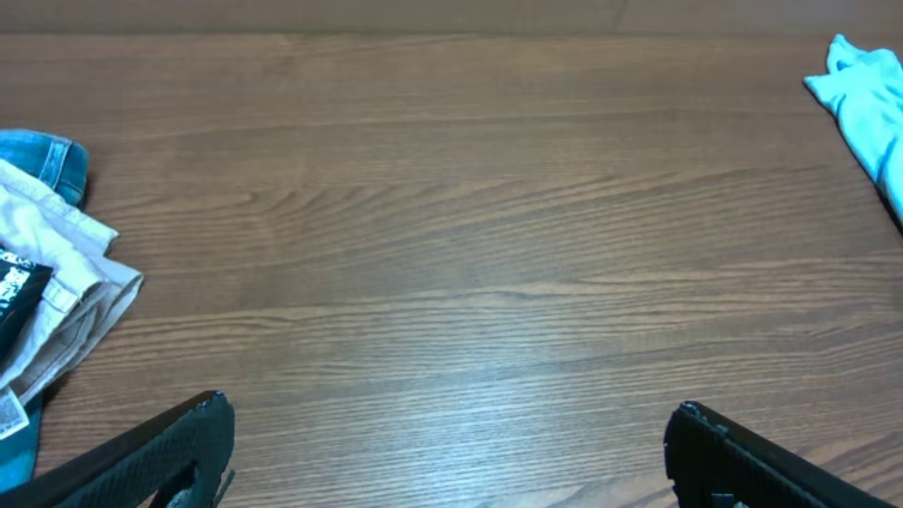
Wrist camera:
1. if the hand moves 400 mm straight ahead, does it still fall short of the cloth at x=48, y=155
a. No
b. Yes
a. No
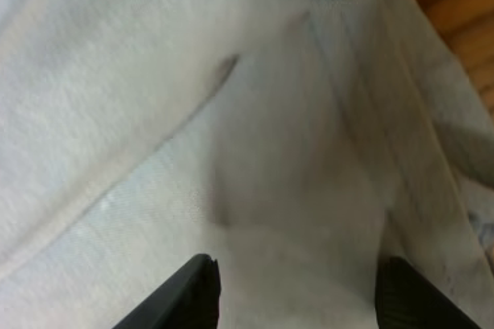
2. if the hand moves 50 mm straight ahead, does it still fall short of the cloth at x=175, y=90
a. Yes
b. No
b. No
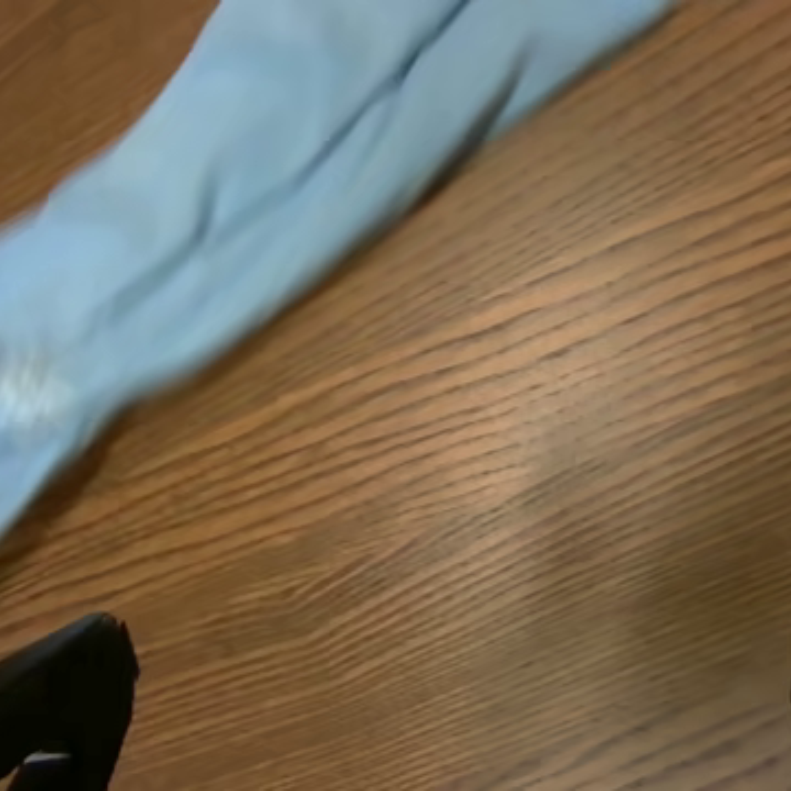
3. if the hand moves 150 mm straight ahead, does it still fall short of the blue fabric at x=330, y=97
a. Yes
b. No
a. Yes
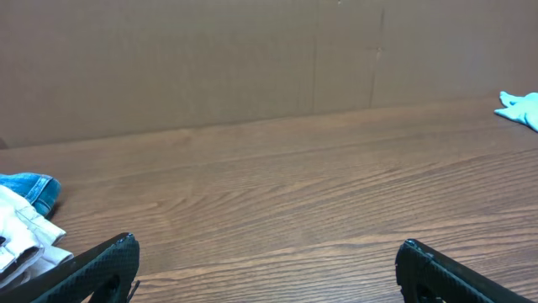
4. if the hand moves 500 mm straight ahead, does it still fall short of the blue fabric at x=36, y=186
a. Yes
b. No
b. No
